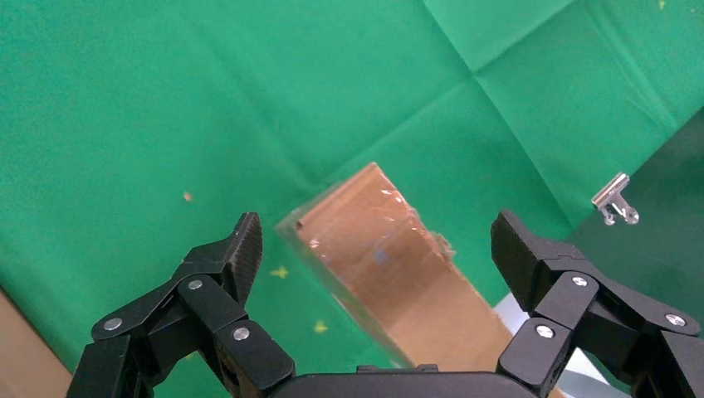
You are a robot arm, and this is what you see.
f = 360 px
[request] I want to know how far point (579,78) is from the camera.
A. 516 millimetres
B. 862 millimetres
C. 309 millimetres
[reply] A
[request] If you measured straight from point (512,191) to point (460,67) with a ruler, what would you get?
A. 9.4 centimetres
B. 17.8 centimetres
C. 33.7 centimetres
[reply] B
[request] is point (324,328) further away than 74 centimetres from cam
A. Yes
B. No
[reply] B
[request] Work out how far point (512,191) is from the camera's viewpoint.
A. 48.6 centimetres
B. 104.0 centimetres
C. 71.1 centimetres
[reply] A
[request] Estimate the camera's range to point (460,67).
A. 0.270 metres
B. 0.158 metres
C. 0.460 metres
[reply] C
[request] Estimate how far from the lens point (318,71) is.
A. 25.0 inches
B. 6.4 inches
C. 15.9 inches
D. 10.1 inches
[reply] C
